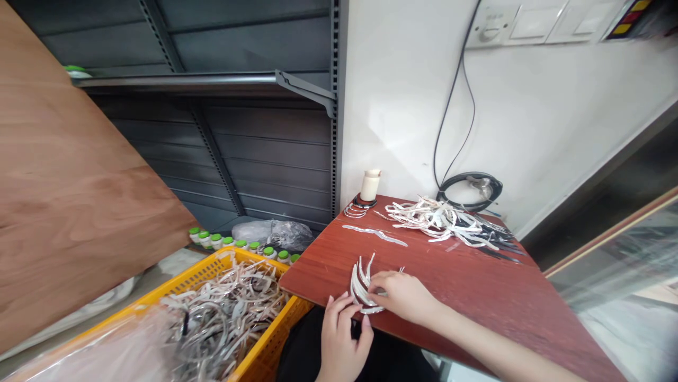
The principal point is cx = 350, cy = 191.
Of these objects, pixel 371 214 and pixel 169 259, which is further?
pixel 169 259

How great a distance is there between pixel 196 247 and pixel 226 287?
1.872 ft

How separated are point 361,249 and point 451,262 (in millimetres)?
239

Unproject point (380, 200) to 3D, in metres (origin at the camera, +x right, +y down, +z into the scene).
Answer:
(0.135, 0.053, 0.751)

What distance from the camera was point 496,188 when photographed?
0.631 m

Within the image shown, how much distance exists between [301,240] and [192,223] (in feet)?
1.966

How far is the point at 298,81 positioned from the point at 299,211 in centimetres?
84.6

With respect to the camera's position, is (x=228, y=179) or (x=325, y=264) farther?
(x=228, y=179)

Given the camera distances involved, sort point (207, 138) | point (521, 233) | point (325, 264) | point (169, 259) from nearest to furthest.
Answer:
point (325, 264), point (521, 233), point (207, 138), point (169, 259)

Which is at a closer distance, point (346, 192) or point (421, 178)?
point (421, 178)

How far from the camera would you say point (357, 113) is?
2.041 feet

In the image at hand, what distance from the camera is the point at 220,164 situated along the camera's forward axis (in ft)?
3.074

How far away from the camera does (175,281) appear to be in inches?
22.00

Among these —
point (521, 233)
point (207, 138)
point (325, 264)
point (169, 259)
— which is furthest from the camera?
point (169, 259)

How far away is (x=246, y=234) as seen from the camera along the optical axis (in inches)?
35.68

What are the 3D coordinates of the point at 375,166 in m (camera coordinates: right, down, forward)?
(0.108, -0.148, 0.736)

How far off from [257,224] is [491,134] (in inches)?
47.36

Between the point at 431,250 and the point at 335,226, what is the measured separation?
0.298m

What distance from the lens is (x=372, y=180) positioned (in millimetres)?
675

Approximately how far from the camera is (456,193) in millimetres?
707

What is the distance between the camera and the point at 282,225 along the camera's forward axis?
988mm

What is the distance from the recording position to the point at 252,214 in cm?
117.9

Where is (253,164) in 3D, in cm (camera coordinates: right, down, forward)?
(-52.4, -19.3, 90.6)
